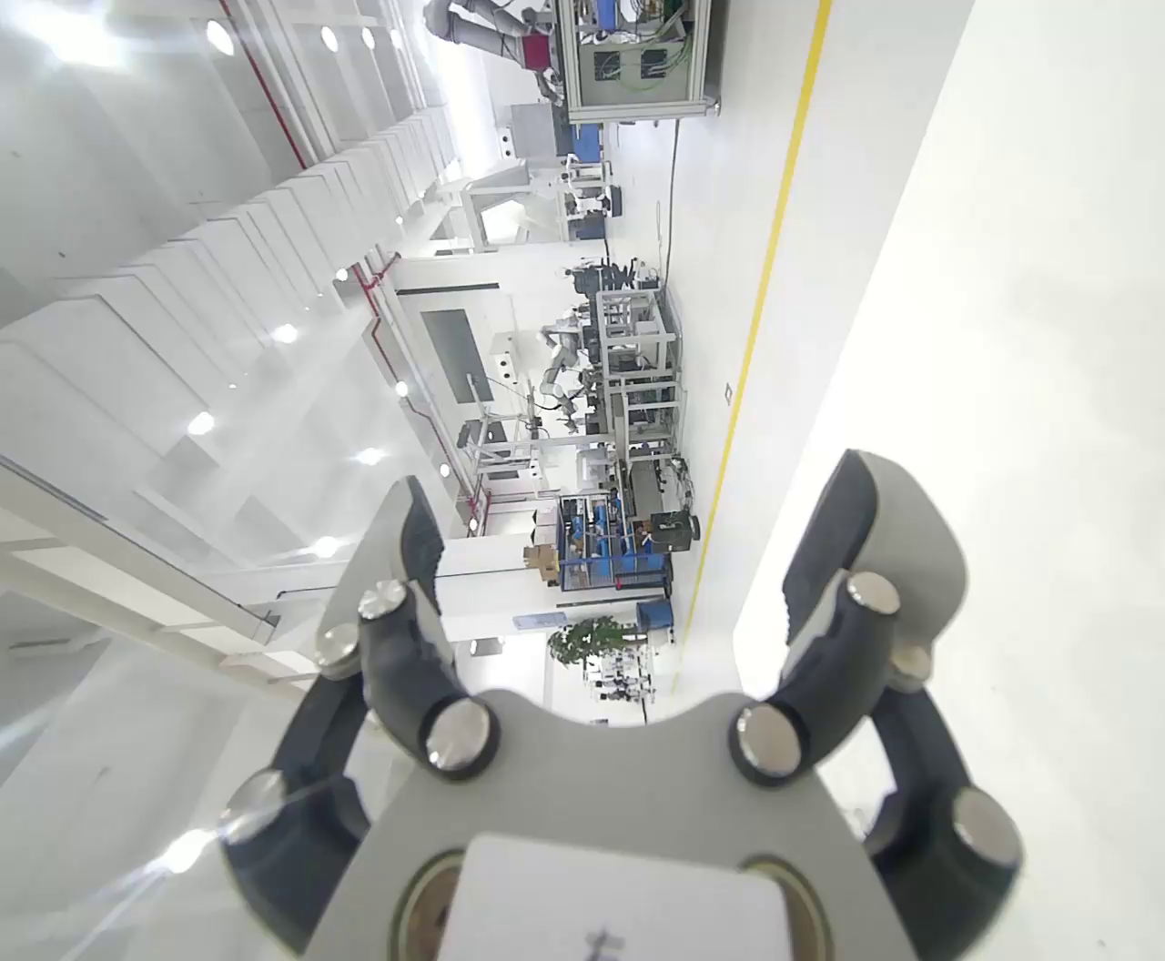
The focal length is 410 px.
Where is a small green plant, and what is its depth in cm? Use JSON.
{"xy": [589, 636], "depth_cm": 561.1}
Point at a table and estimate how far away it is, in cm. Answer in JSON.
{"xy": [1003, 362], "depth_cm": 21.7}
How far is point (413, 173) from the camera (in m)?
5.500
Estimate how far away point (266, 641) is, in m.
4.380
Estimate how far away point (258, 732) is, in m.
4.379
